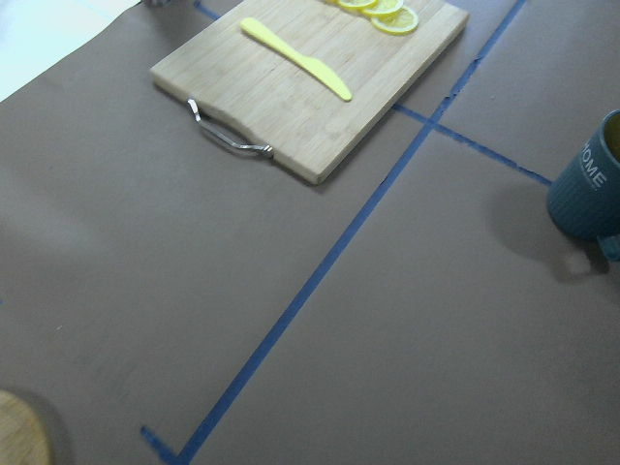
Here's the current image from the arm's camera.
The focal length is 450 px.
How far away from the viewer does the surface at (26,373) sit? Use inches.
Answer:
approx. 13.7 in
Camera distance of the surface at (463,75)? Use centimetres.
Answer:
approx. 54.0 cm
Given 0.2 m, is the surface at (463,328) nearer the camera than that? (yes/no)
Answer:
no
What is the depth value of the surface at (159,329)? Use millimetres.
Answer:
approx. 370 mm
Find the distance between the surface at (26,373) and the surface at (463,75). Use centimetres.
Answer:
approx. 53.8 cm
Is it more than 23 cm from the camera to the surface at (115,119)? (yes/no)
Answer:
yes
